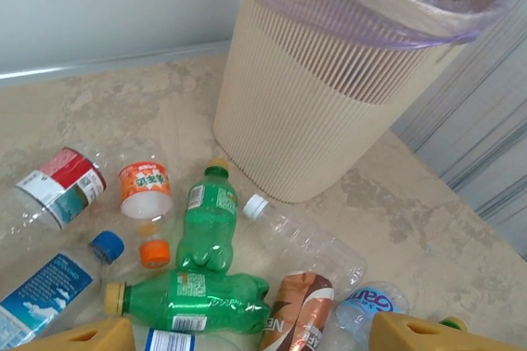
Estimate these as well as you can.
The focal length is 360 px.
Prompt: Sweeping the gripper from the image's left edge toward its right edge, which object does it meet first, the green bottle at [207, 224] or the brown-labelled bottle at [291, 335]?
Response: The green bottle.

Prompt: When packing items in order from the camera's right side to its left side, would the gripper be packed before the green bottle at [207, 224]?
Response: Yes.

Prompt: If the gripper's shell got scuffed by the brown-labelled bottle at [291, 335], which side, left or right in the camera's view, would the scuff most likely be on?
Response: Right.

